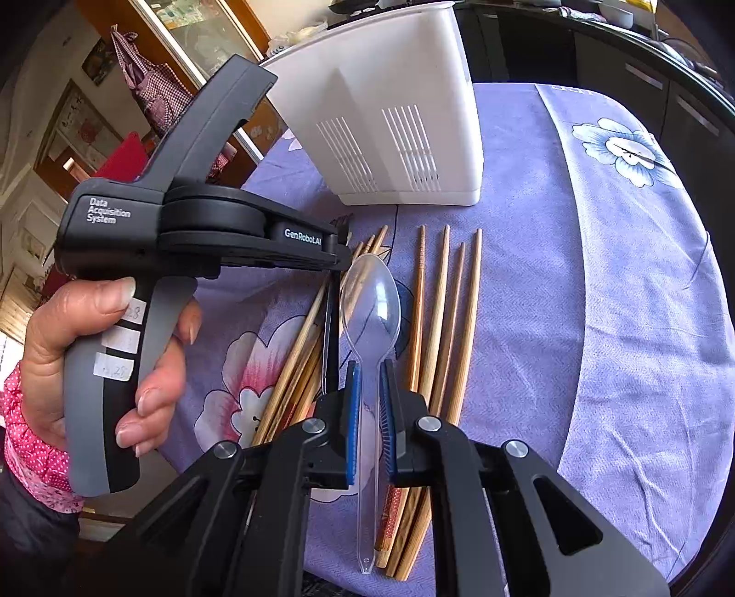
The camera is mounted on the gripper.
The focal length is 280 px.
> The surface at column 352, row 104 — depth? A rough figure will do.
15 centimeters.
> The surface at column 585, row 398 — depth? A rough figure will do.
12 centimeters.
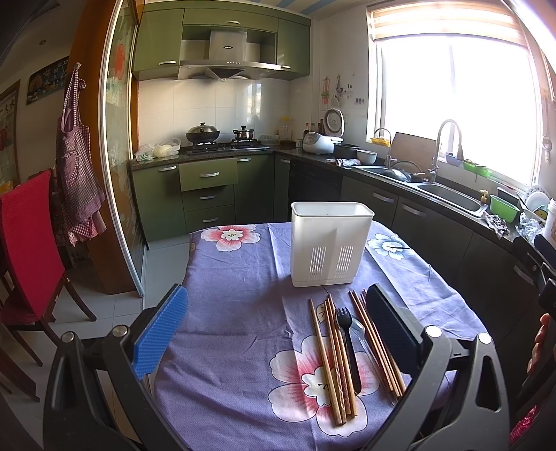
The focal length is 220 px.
> The surface at column 422, row 167 — depth? A rough figure will do.
113 centimeters.
> The surface at column 259, row 48 — depth? A rough figure will do.
182 centimeters.
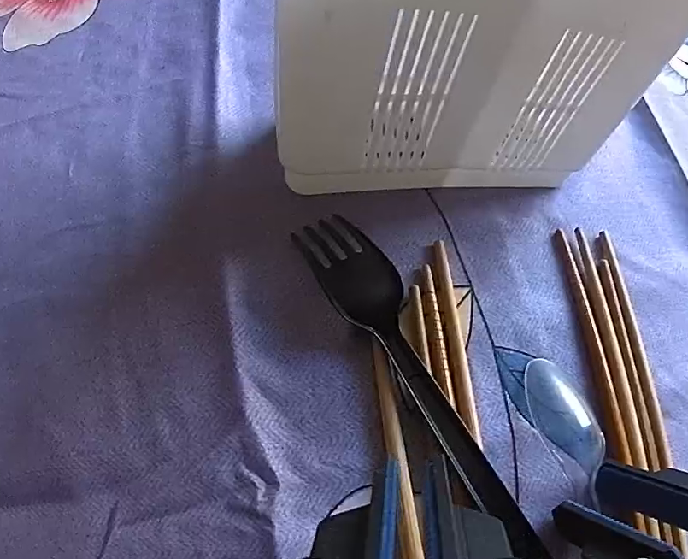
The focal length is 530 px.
> The surface at column 176, row 33 — depth? A rough figure will do.
26 centimeters.
> The surface at column 240, row 146 — depth? A rough figure will do.
22 centimeters.
